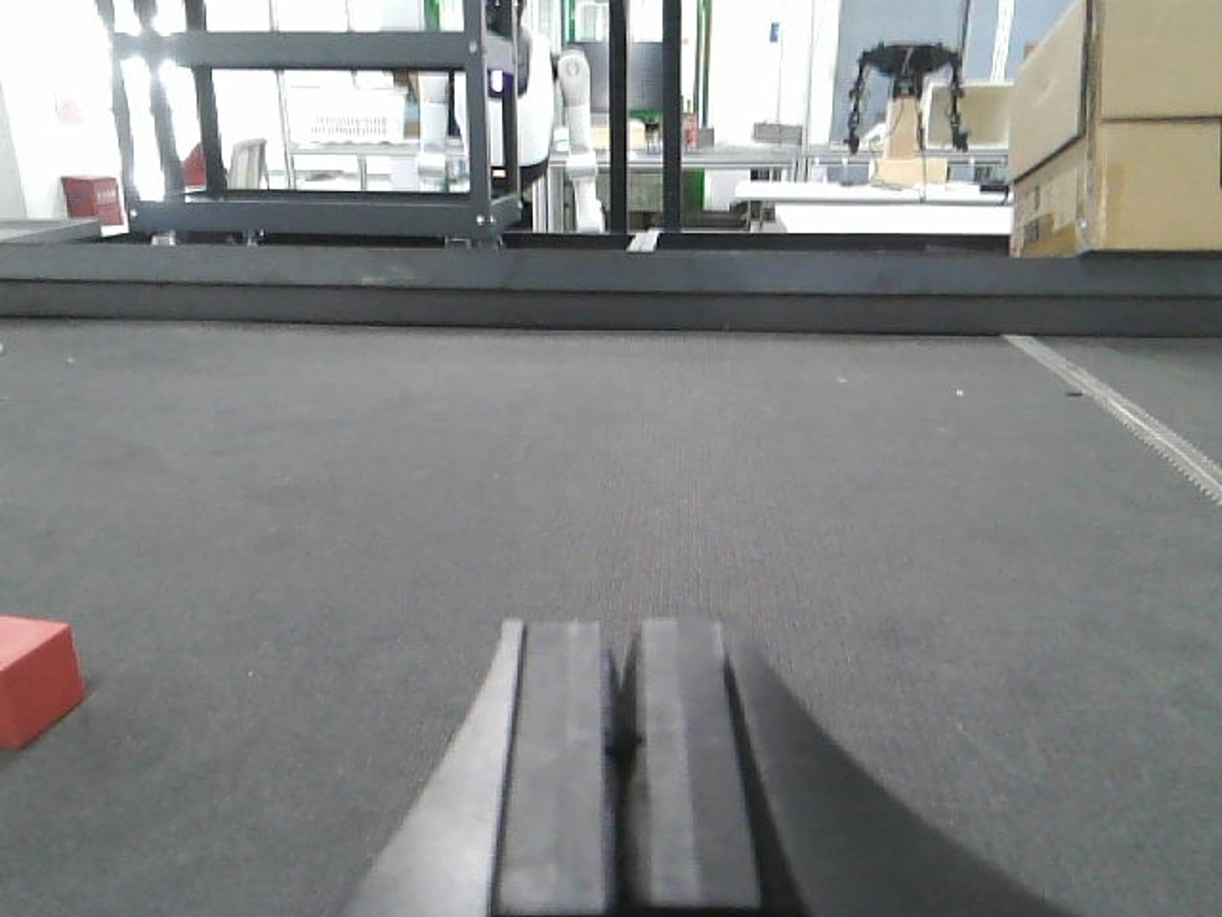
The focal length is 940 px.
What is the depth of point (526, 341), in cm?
95.2
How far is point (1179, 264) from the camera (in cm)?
90.8
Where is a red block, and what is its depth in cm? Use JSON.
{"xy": [41, 669], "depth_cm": 36.5}
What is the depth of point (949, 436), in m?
0.676
